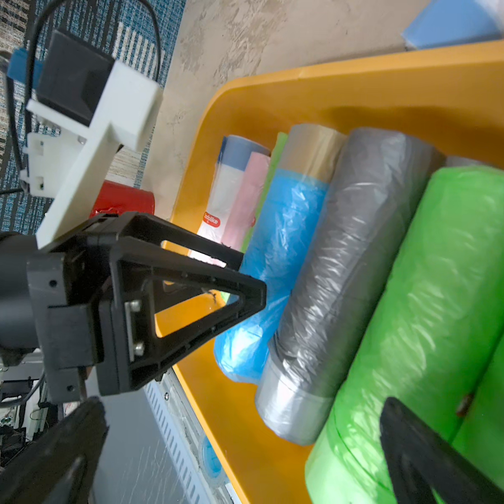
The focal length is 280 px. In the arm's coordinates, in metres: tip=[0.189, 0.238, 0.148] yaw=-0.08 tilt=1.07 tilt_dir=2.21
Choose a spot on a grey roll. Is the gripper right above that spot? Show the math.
Grey roll: pixel (387, 163)
Where the gripper would land: (340, 390)
Gap right in the image: about 0.035 m
Gap up in the image: about 0.091 m
Image right, in the arm's axes = (cos(yaw), sin(yaw)) = (cos(-0.08), sin(-0.08)) = (0.997, -0.080)
Image up, in the arm's axes = (-sin(yaw), cos(yaw)) = (0.080, 0.997)
Move = gap right * image right + gap up * image up = 0.035 * (0.997, -0.080) + 0.091 * (0.080, 0.997) = (0.042, 0.088) m
Target = tip + move = (0.189, 0.238) + (0.042, 0.088) = (0.231, 0.326) m
Length of the move = sqrt(0.042^2 + 0.088^2) = 0.098 m
Lined up (within 0.02 m)? 0.098 >= 0.02, so no
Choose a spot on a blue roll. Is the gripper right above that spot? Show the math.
Blue roll: pixel (295, 198)
Where the gripper would land: (340, 390)
Gap right in the image: about -0.018 m
Gap up in the image: about 0.095 m
Image right, in the arm's axes = (cos(yaw), sin(yaw)) = (cos(-0.08), sin(-0.08)) = (0.997, -0.080)
Image up, in the arm's axes = (-sin(yaw), cos(yaw)) = (0.080, 0.997)
Move = gap right * image right + gap up * image up = -0.018 * (0.997, -0.080) + 0.095 * (0.080, 0.997) = (-0.010, 0.096) m
Target = tip + move = (0.189, 0.238) + (-0.010, 0.096) = (0.179, 0.334) m
Length of the move = sqrt((-0.010)^2 + 0.096^2) = 0.097 m
Lined up (within 0.02 m)? 0.097 >= 0.02, so no
